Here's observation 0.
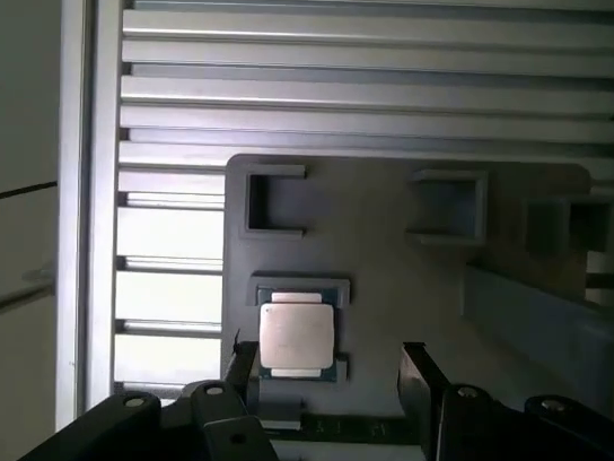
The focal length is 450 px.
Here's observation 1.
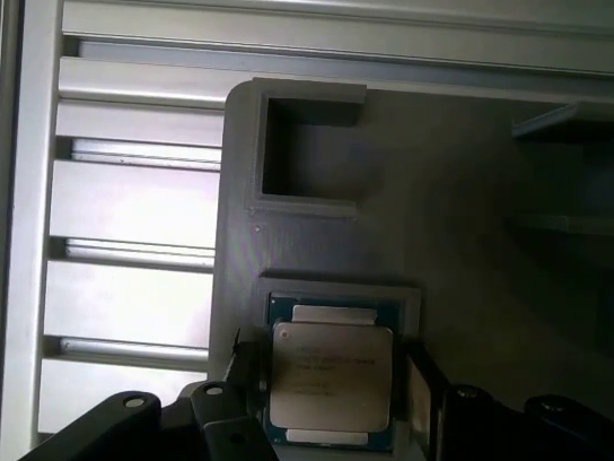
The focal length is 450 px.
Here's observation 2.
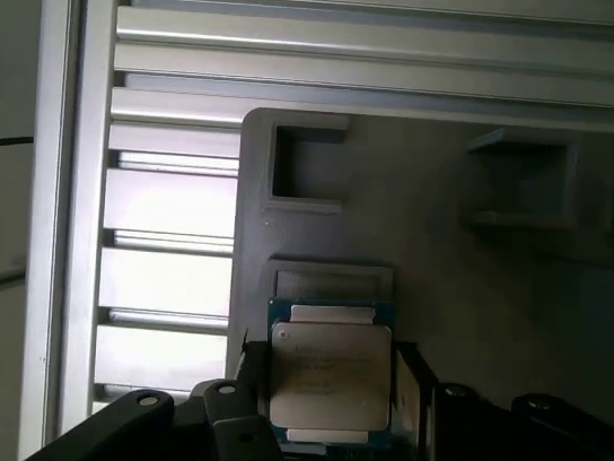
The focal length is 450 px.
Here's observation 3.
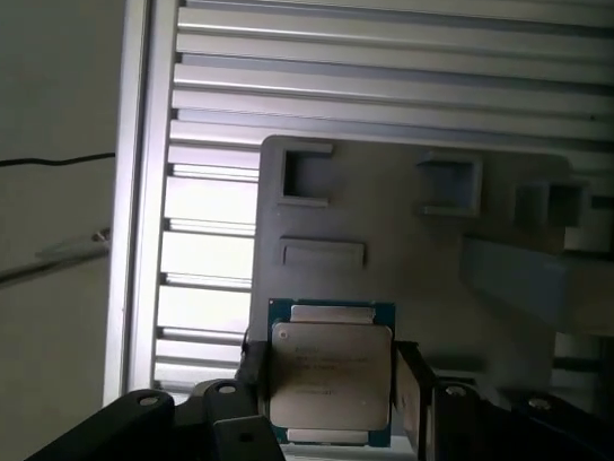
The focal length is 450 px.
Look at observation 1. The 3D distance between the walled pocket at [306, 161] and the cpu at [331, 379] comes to 0.08 m.
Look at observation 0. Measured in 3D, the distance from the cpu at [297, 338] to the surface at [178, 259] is 0.09 m.
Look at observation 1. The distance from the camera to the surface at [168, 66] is 0.17 m.
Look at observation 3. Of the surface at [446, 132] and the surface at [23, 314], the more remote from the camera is the surface at [23, 314].
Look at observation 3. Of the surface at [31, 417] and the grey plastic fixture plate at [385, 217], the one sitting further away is the surface at [31, 417].
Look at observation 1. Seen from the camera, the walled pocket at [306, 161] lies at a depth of 0.17 m.
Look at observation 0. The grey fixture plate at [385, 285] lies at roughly 0.27 m from the camera.
